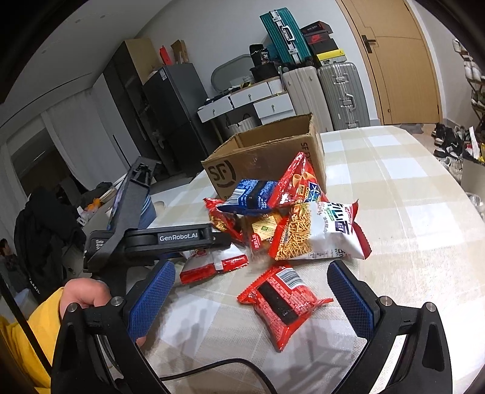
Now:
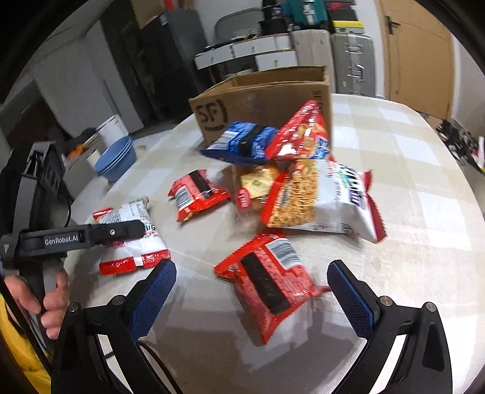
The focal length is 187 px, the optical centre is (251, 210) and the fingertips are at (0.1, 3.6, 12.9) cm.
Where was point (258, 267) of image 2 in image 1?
[270, 290]
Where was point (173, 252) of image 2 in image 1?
[203, 290]
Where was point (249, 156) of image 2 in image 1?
[256, 208]
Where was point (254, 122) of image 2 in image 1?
[257, 179]
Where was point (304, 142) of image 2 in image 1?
[298, 189]
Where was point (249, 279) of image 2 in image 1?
[264, 299]
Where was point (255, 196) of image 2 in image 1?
[264, 238]
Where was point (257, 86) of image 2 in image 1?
[256, 146]
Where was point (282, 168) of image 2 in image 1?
[284, 213]
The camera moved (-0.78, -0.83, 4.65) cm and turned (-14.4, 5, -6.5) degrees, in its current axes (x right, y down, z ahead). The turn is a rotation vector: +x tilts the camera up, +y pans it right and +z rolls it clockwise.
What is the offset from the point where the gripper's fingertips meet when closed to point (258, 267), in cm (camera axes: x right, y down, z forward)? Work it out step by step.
In image 1: (270, 290)
Lens distortion: too large to triangulate
Estimated depth: about 12.9 cm
Right of the camera: about 0.5 cm
Down from the camera: about 4.1 cm
Offset = (right, down, depth) - fingertips = (0.5, 4.1, 12.9) - (0.1, 3.6, 12.9) = (0.4, 0.5, 0.0) cm
Would the fingertips close on that exact spot? yes
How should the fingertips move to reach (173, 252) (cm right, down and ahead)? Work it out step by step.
In image 1: (203, 290)
Lens distortion: too large to triangulate
Estimated depth: about 18.8 cm
Right of the camera: about -8.5 cm
Down from the camera: about 4.6 cm
Offset = (right, down, depth) - fingertips = (-8.5, 4.6, 18.8) - (0.1, 3.6, 12.9) = (-8.6, 1.0, 5.9) cm
Would the fingertips close on that exact spot? no
